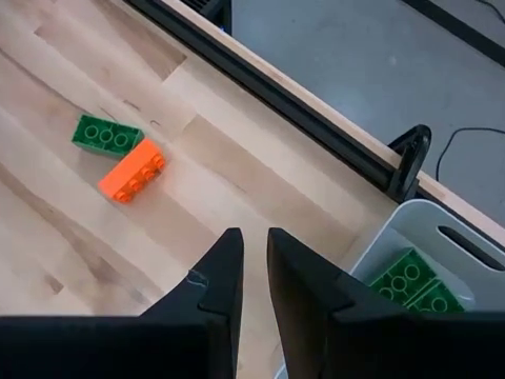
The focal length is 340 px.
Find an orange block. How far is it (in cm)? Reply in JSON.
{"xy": [136, 170], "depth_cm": 32.3}
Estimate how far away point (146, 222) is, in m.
0.343
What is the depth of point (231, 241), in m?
0.093
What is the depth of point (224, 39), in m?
0.376
